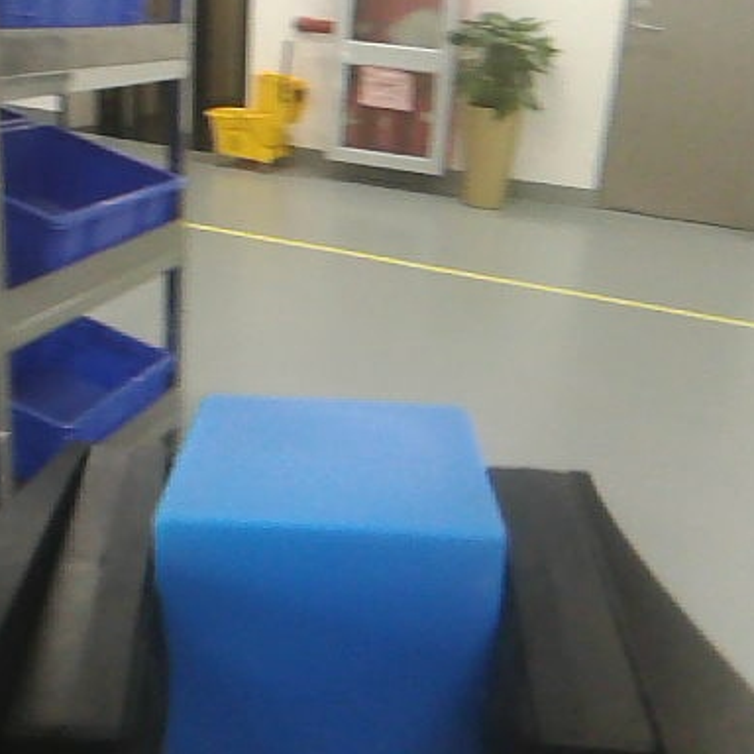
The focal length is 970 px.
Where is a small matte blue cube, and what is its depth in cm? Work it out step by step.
Pixel: (332, 533)
Edge pixels: (161, 599), (497, 616)
Apparent size = √((497 − 161)² + (616 − 599)²) = 336 px
Actual size ≈ 3.3 cm
Depth = focal length × actual size ÷ apparent size = 970 × 3.3 ÷ 336 = 9.5 cm
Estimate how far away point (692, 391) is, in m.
3.039
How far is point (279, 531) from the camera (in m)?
0.094
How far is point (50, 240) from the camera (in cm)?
176.7
